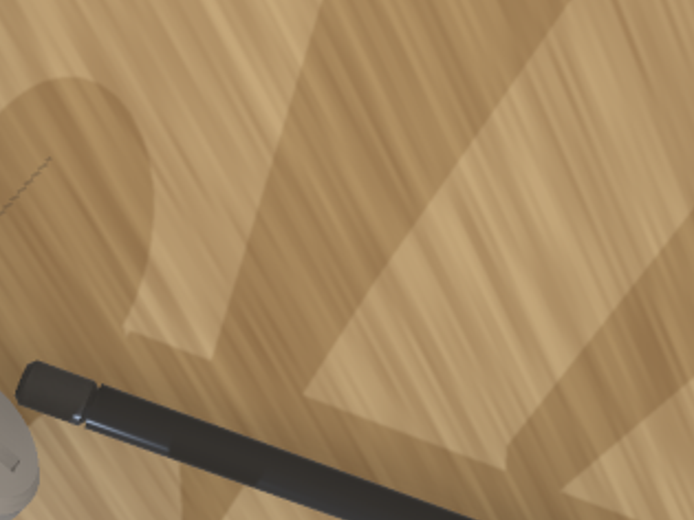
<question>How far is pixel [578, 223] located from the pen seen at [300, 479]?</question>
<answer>0.057 m</answer>
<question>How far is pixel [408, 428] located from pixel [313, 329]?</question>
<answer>0.023 m</answer>
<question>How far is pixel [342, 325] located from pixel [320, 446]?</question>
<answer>0.021 m</answer>
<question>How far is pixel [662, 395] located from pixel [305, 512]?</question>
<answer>0.060 m</answer>
